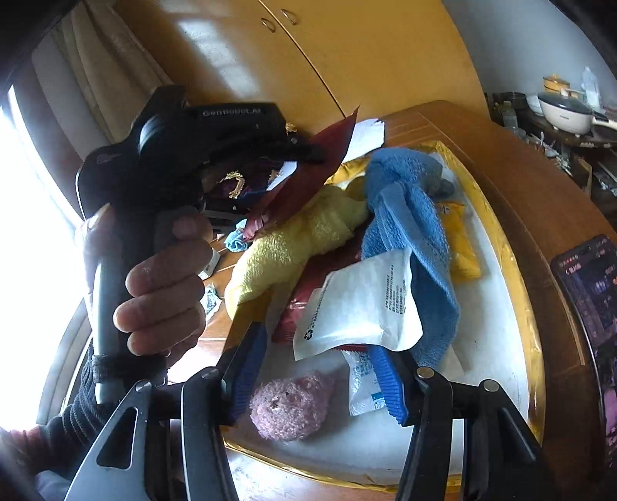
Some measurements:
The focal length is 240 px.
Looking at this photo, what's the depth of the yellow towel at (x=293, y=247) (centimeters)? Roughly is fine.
around 18 cm
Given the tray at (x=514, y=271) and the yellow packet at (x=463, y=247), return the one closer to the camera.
the tray
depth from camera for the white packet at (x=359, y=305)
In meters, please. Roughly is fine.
around 0.11 m
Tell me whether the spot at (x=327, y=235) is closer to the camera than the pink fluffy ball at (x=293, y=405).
no
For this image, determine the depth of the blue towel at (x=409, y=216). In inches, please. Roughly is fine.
around 5 in
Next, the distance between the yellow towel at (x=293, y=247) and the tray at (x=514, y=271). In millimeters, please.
around 150 mm
